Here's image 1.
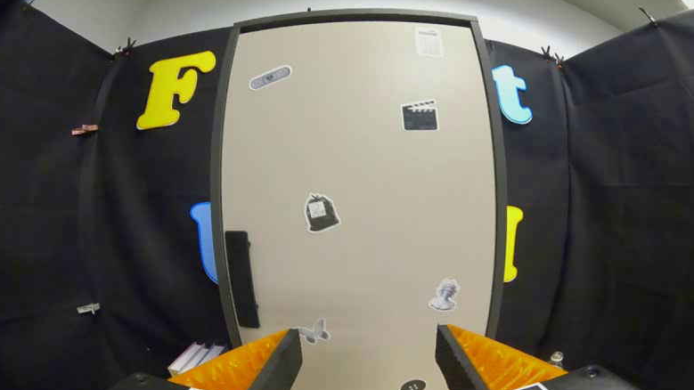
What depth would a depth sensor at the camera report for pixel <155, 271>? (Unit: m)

0.715 m

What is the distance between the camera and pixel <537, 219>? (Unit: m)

0.782 m

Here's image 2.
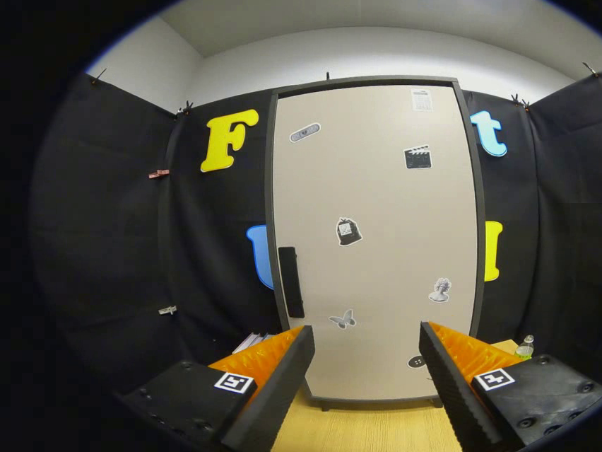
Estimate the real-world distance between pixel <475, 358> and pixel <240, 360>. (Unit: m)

0.115 m

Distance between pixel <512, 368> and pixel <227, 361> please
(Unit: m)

0.130 m

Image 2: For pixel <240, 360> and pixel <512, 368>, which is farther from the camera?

pixel <240, 360>

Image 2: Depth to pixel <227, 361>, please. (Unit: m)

0.094 m

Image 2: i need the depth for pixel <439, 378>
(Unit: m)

0.076 m

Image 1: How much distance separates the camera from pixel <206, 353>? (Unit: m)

0.486 m

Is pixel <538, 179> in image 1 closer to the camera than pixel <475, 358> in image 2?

no

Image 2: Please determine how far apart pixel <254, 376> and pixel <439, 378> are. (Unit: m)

0.090 m

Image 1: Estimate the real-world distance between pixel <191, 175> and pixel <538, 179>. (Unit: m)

1.081 m

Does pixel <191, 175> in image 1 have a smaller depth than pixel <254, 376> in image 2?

no

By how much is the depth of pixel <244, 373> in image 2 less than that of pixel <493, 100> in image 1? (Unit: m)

0.263 m

